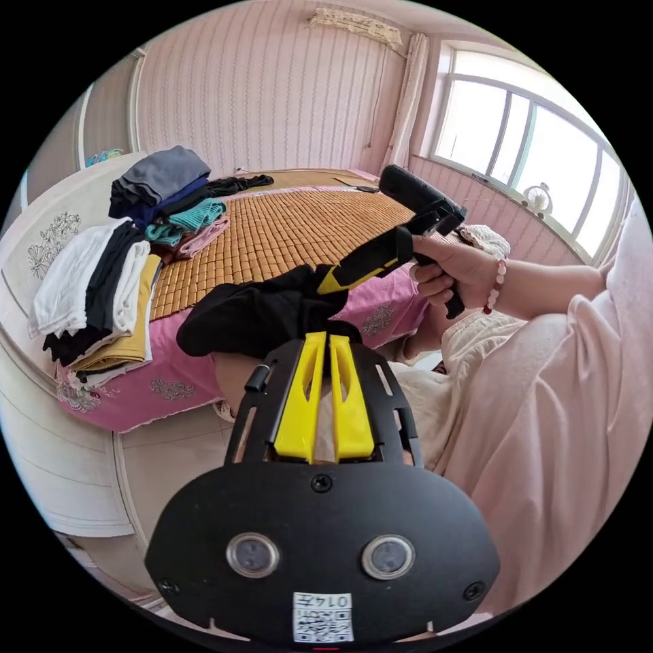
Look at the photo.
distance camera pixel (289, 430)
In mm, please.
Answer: About 67 millimetres.
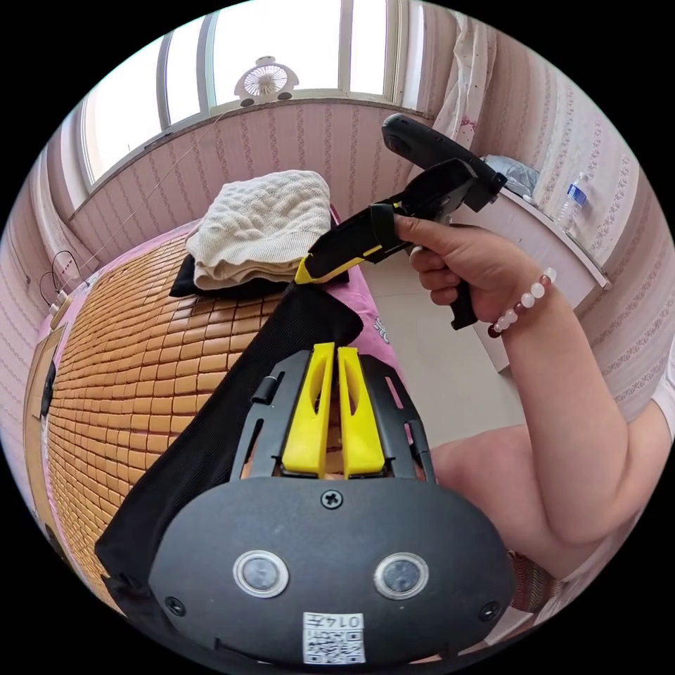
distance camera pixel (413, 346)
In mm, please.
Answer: About 1090 millimetres.
